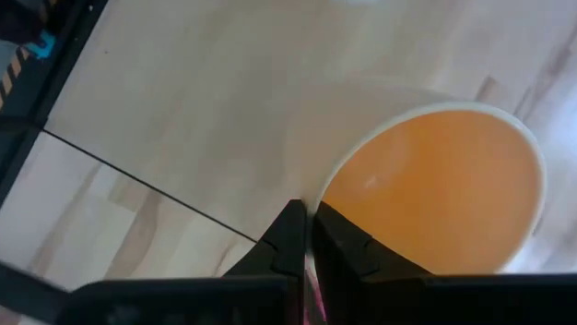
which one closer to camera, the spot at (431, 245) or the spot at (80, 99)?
The spot at (431, 245)
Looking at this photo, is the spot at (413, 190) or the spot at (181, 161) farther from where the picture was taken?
The spot at (181, 161)
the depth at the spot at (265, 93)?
21.6 cm
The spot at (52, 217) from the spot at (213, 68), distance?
18.6 cm
